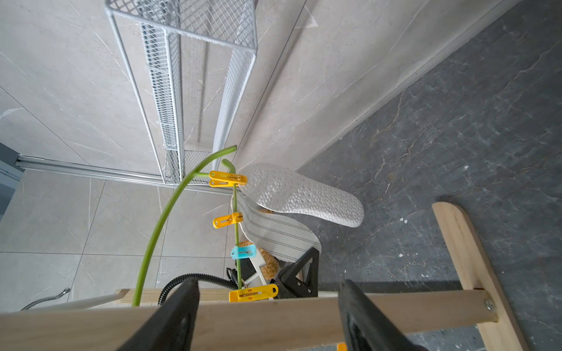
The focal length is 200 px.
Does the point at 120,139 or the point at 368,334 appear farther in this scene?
the point at 120,139

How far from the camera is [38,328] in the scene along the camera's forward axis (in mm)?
94

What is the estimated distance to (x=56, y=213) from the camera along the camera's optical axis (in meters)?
0.703

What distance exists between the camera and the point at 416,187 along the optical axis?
12.25 inches

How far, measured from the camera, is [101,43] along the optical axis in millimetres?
320

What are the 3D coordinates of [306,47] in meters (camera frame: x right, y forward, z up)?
(0.059, 0.323, 0.197)

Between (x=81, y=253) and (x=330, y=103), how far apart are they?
0.934 metres

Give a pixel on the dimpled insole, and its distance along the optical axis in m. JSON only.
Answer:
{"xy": [303, 194], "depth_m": 0.321}

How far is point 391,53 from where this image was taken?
0.326m

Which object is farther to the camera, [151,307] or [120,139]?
[120,139]

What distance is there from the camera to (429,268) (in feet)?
0.917

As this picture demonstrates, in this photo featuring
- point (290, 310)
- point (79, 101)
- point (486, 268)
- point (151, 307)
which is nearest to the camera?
point (151, 307)

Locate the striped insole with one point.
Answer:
(273, 230)

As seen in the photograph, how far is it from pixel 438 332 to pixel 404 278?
0.066m

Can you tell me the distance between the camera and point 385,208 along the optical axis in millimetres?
357

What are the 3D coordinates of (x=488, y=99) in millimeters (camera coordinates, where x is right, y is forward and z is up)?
(272, 245, 89)

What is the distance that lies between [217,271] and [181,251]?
0.539 ft

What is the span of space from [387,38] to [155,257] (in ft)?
3.036

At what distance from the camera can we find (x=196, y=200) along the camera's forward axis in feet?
2.914
